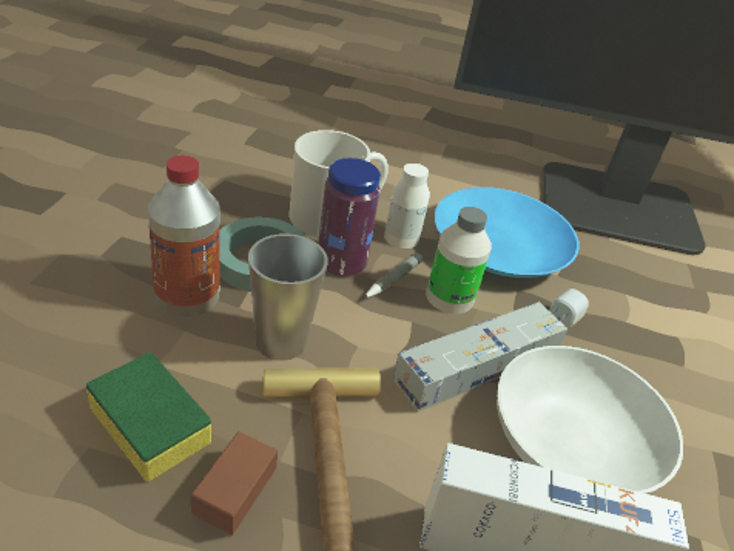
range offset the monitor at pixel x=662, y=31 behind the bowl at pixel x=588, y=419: 6 inches.
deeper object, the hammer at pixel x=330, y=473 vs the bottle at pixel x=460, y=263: The bottle.
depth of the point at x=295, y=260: 27 inches.
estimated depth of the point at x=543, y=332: 28 inches.
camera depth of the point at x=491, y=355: 27 inches.
